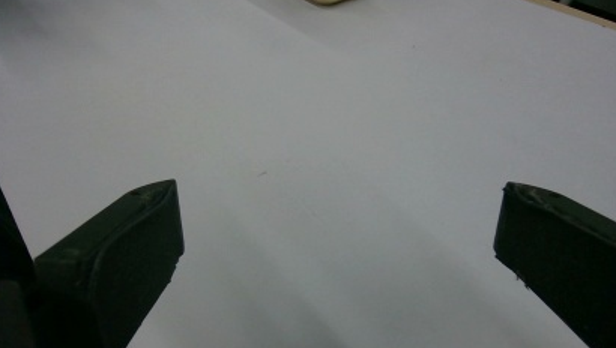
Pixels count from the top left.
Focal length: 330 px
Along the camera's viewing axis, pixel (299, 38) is 303 mm out.
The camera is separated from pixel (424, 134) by 229 mm.
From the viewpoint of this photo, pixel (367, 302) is 156 mm away.
